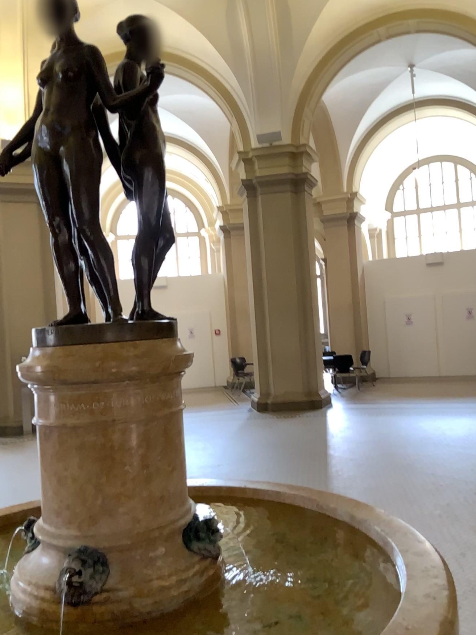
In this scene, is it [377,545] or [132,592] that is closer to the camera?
[132,592]

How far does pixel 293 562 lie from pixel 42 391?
1.04 meters

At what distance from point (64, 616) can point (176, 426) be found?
0.58 meters

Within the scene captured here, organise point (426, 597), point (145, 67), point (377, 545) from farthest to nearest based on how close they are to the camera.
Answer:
1. point (377, 545)
2. point (145, 67)
3. point (426, 597)

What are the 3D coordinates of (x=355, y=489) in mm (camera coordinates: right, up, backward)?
(932, -1360, -4580)

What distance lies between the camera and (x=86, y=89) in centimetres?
167

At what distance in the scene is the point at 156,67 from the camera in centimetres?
171

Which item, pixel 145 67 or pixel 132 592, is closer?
pixel 132 592

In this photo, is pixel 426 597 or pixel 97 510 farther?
pixel 97 510

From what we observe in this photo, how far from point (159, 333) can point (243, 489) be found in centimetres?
111

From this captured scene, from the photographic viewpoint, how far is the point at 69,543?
1618mm

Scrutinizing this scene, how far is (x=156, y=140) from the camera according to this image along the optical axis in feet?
5.84

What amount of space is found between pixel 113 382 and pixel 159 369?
145 millimetres

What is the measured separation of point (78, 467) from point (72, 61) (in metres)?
1.15

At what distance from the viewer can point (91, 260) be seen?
5.64 feet

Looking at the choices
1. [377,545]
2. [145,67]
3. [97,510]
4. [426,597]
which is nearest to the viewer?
[426,597]

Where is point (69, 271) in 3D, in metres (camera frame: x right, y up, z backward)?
(-0.50, 0.14, -1.73)

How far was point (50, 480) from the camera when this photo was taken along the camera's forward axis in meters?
1.65

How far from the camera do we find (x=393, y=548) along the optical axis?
1795 mm

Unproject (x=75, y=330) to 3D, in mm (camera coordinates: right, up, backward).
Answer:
(-465, -39, -1652)

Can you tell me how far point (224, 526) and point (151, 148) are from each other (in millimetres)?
1230

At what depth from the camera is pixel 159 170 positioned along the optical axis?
5.93 ft

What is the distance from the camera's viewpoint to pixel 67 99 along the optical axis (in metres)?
1.64
